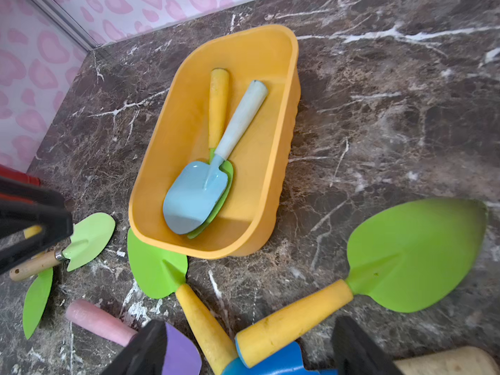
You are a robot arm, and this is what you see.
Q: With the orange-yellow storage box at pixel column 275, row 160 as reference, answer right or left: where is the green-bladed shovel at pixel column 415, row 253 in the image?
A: Right.
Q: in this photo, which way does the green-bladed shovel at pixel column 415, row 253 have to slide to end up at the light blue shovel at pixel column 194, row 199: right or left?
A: Left.
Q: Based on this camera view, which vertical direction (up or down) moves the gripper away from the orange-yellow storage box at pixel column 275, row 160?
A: Down.
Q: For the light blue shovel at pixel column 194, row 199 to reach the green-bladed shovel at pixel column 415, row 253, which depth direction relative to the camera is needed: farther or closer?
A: Closer.
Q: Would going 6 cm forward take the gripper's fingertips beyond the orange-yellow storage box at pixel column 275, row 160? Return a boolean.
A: False
